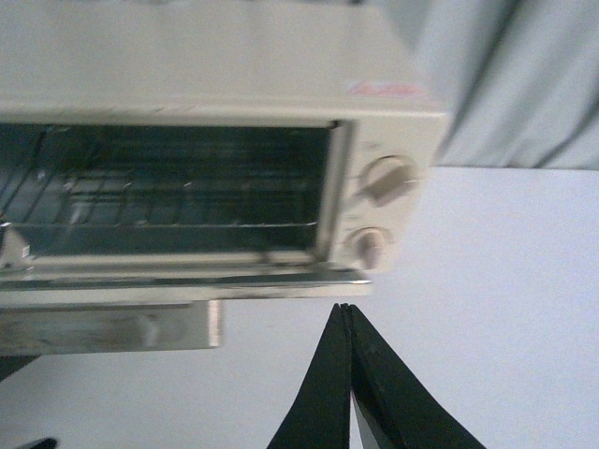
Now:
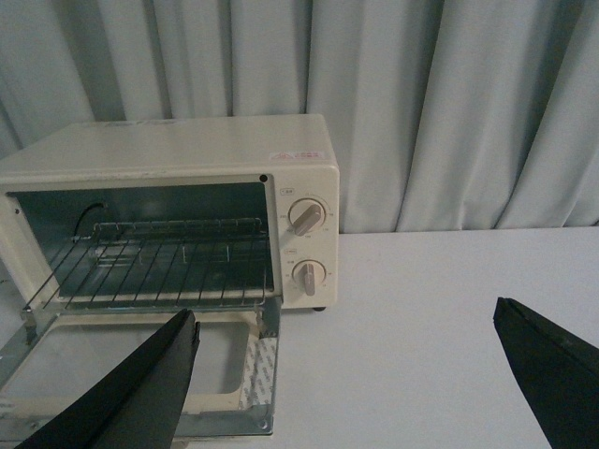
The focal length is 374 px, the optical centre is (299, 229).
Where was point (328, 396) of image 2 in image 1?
hidden
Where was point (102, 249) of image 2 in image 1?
[72, 182]
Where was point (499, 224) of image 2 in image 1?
[546, 162]
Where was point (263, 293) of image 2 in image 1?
[304, 261]
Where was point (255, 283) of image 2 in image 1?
[290, 244]
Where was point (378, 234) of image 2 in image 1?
hidden
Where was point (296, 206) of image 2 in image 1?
[376, 165]
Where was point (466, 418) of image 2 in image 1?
[535, 413]
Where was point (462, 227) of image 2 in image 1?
[505, 164]
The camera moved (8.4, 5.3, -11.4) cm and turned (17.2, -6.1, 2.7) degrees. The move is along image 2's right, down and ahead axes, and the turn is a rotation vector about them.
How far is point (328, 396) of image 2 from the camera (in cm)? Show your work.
In image 1: hidden, so can't triangulate
Estimated depth ≈ 37.2 cm
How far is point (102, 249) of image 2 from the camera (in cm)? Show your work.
In image 1: (72, 182)
Lens distortion: small
Corrected for the turn = (72, 182) rotated by (-17.2, 6.1, -2.7) degrees = (122, 304)
Parallax in y = 304 - 249 = 55 px
Pixels from centre = 304 - 229 = 75 px
Depth = (focal length · move down - pixels from centre · move ahead) / parallax = (374 · 5.3 - 75 · (-11.4)) / 55 = (1982.2 - (-855)) / 55 = 2837.2 / 55 = 51.6 cm
